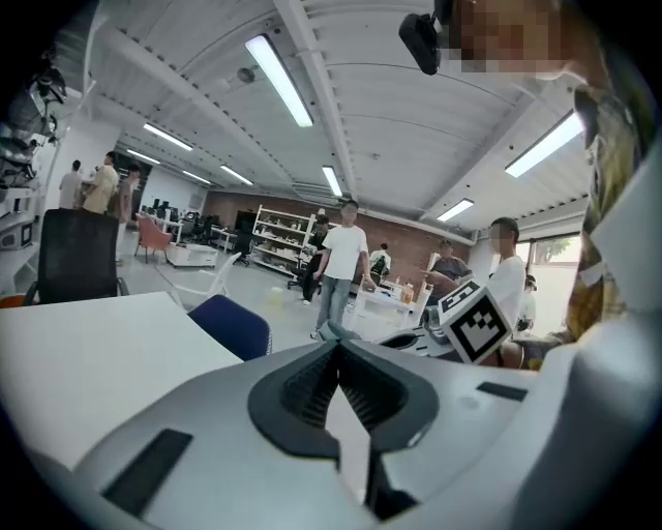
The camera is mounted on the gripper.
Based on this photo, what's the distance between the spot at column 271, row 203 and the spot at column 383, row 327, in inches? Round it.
Around 180 in.
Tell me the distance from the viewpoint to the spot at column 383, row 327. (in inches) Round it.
Around 105 in.
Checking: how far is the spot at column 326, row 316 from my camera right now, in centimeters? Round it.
Around 181 cm.
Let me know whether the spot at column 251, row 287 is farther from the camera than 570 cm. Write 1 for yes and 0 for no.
0
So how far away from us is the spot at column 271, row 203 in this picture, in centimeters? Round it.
Around 453 cm.
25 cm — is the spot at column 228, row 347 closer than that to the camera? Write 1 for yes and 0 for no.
0
